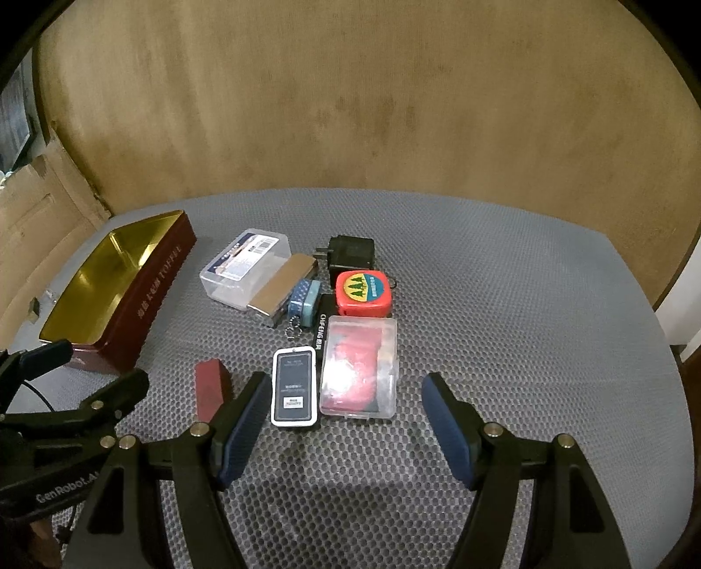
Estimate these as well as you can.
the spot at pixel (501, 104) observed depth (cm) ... 26.7
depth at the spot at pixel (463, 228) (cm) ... 32.6
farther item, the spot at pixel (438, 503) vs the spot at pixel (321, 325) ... spot at pixel (321, 325)
